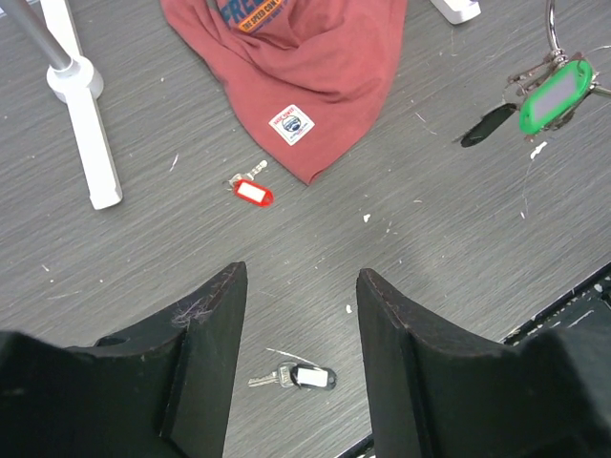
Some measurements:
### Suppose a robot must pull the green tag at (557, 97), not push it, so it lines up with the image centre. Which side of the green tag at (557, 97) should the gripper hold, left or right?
Left.

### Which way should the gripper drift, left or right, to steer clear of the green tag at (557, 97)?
Left.

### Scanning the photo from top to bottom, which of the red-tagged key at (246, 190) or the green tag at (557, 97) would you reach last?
The red-tagged key.

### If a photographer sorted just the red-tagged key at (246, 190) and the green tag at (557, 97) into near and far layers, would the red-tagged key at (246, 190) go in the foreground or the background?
The background.

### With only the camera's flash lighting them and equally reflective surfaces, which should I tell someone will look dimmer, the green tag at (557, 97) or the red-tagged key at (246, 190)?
The red-tagged key.

